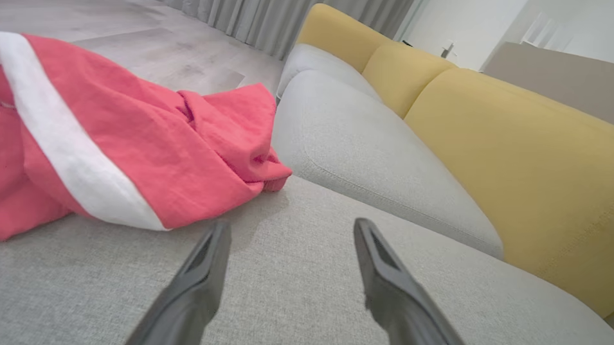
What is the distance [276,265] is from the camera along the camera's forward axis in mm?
250

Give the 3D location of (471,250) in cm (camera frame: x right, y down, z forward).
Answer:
(26.1, 12.5, 49.8)

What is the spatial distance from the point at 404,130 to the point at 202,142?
1.057 m

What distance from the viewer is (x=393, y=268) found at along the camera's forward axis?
0.271 ft

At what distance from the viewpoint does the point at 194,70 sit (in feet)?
6.099

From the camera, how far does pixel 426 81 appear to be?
1.656 meters

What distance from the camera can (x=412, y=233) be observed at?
0.443 meters

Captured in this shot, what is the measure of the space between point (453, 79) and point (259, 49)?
2.519 m

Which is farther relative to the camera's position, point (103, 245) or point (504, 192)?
point (504, 192)

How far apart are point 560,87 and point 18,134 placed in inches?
63.99

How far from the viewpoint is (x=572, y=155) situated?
755 millimetres

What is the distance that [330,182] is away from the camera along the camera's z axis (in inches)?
24.17

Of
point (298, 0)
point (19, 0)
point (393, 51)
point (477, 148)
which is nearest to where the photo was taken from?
point (477, 148)

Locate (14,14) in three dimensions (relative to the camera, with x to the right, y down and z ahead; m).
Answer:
(-1.333, -0.729, 1.377)

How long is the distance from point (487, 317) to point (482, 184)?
72.3cm

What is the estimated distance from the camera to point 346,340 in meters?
0.217

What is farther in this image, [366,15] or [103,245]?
[366,15]

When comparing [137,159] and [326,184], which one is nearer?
[137,159]

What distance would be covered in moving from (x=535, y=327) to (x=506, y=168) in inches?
25.66

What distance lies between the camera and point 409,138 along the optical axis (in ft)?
3.546

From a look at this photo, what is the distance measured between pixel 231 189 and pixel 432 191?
597mm

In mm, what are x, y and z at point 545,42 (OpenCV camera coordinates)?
(1194, -653, 1657)

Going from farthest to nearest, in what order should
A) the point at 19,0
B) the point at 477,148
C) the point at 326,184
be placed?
the point at 19,0
the point at 477,148
the point at 326,184
